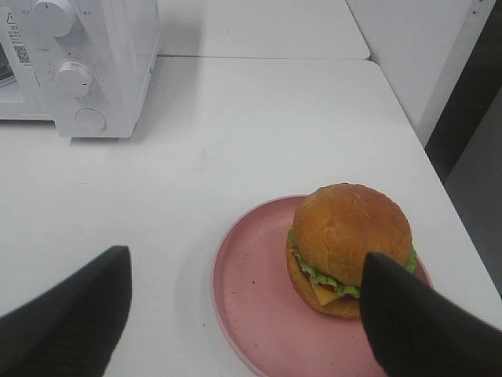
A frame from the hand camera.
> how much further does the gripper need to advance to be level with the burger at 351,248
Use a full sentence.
Looking down the gripper's axis, the fingertips are behind the burger at 351,248 by 6.6 in.
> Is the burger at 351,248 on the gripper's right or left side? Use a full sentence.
With the gripper as reference, the burger at 351,248 sits to the right.
